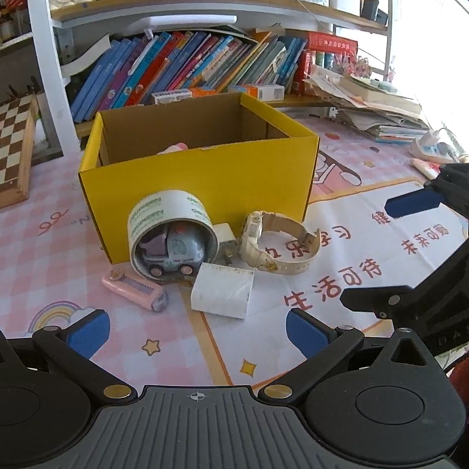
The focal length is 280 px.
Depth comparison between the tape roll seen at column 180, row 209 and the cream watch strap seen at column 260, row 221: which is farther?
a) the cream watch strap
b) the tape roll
a
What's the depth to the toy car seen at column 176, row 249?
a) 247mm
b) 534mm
a
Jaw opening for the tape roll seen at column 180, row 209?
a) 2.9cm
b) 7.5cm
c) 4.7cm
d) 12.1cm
b
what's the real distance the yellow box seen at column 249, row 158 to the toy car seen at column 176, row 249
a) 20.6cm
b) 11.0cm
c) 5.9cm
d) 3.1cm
b
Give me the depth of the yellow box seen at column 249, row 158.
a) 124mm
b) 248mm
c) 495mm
b
